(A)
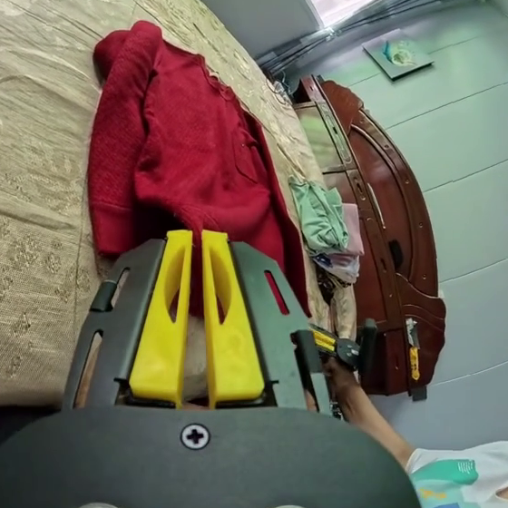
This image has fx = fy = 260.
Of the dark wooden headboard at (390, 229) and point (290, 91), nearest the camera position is the dark wooden headboard at (390, 229).
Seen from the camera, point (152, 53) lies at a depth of 34 centimetres.
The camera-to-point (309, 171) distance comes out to 146 centimetres.
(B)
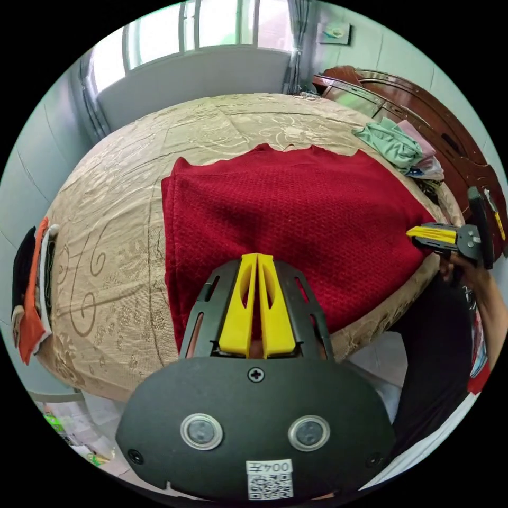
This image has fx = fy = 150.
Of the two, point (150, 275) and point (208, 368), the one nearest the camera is point (208, 368).
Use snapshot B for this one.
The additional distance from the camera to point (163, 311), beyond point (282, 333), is 10 centimetres.
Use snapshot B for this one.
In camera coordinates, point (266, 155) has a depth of 29 centimetres.
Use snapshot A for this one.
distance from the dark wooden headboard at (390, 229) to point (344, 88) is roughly 133 centimetres
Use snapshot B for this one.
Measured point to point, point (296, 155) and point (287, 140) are 14 centimetres apart.
